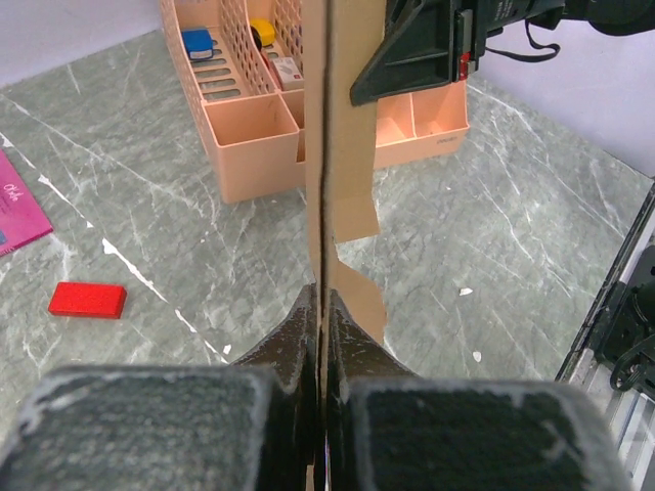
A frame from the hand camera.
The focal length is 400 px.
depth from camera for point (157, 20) 60.4 centimeters
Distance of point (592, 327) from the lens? 43.4 centimeters
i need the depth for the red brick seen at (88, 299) 36.0 centimeters
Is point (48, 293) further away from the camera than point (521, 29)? Nope
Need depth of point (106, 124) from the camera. 49.0 centimeters
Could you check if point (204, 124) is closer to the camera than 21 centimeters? Nope
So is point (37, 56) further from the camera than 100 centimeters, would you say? Nope
